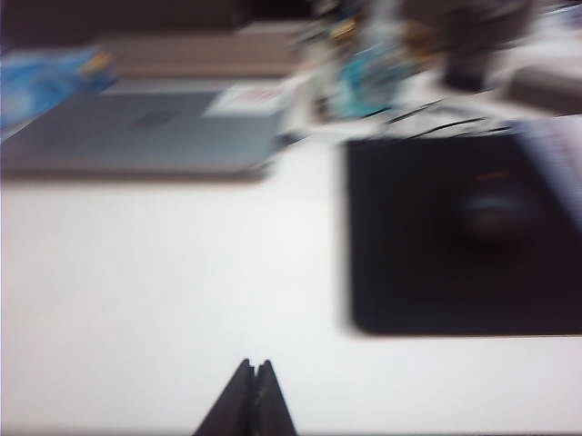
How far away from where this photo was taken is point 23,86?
609mm

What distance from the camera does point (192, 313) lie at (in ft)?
0.950

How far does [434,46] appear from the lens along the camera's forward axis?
766 mm

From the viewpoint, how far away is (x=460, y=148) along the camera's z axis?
0.465 metres

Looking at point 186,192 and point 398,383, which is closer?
point 398,383

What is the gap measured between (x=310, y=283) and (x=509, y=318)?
0.444 feet

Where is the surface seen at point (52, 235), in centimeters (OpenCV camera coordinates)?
(-21.6, 1.7, 36.8)

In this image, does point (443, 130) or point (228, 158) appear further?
point (443, 130)

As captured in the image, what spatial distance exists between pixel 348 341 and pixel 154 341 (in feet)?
0.416

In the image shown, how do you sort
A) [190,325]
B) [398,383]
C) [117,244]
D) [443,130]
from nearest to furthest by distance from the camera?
[398,383]
[190,325]
[117,244]
[443,130]

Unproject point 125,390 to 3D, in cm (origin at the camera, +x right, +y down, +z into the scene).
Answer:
(-10.1, 10.2, 24.5)

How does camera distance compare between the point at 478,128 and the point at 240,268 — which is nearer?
the point at 240,268

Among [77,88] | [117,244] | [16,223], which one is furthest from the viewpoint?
[77,88]

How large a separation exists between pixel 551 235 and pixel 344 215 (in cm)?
16.8

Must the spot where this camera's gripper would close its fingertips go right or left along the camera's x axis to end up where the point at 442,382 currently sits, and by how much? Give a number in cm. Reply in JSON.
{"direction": "right", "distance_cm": 9.3}

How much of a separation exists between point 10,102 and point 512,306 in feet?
2.207

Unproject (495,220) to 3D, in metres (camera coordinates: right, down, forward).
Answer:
(0.154, 0.003, 0.321)

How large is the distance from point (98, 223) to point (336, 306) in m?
0.236

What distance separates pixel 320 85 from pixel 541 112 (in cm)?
29.4

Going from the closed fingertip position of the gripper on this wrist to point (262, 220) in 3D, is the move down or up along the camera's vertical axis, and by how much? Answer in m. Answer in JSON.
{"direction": "up", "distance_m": 0.034}

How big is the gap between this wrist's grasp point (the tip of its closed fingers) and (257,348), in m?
0.176

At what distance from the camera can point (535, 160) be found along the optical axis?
1.431ft

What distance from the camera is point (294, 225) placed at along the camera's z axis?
367 millimetres

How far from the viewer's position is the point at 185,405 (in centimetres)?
23.5

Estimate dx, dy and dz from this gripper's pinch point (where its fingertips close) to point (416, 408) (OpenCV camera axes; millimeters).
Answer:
(75, 68, 132)

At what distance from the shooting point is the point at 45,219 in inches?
15.35

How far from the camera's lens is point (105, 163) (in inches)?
16.98
